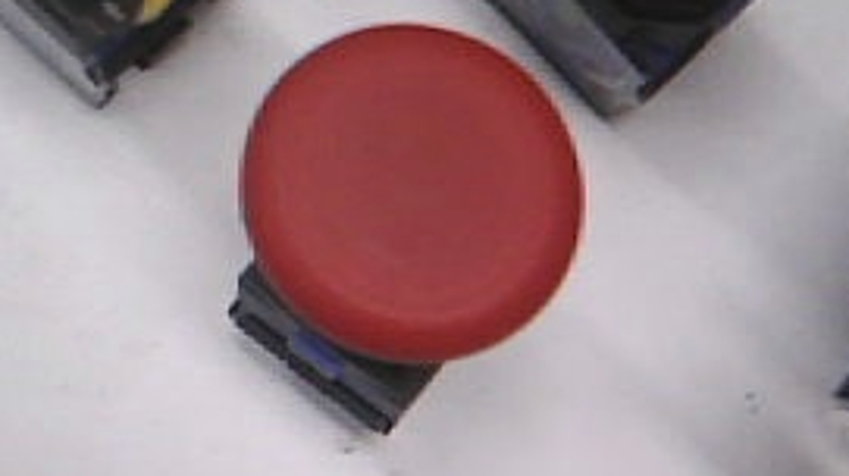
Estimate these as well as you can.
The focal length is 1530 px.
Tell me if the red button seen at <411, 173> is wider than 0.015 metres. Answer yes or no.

yes

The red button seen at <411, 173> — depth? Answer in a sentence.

From the lens, the red button seen at <411, 173> is about 17.1 centimetres away.

